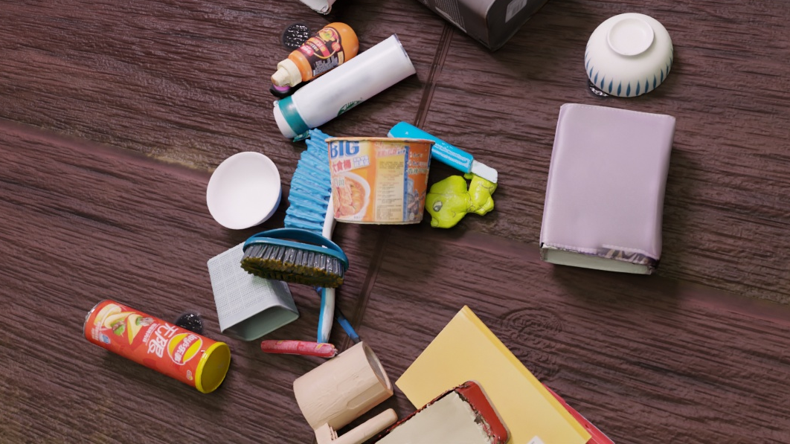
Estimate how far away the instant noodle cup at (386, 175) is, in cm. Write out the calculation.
Edge pixels: (330, 179), (428, 179)
Physical span across the view ≈ 13.3 cm
Span in pixels = 428 − 330 = 98 px
Focal length ≈ 680 px
Distance from the camera = focal length × physical span ÷ span in pixels = 680 × 13.3 ÷ 98 = 92.3 cm
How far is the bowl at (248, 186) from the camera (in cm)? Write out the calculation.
Edge pixels: (243, 151), (243, 229)
Physical span across the view ≈ 11.7 cm
Span in pixels = 229 − 151 = 78 px
Distance from the camera = focal length × physical span ÷ span in pixels = 680 × 11.7 ÷ 78 = 102.0 cm
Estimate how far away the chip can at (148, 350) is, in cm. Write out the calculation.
Edge pixels: (89, 311), (226, 374)
Physical span across the view ≈ 21.8 cm
Span in pixels = √((226 − 89)² + (374 − 311)²) = 151 px
Distance from the camera = focal length × physical span ÷ span in pixels = 680 × 21.8 ÷ 151 = 98.2 cm
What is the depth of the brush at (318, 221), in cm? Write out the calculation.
Edge pixels: (313, 128), (317, 341)
Physical span across the view ≈ 30.3 cm
Span in pixels = √((317 − 313)² + (341 − 128)²) = 213 px
Distance from the camera = focal length × physical span ÷ span in pixels = 680 × 30.3 ÷ 213 = 96.7 cm
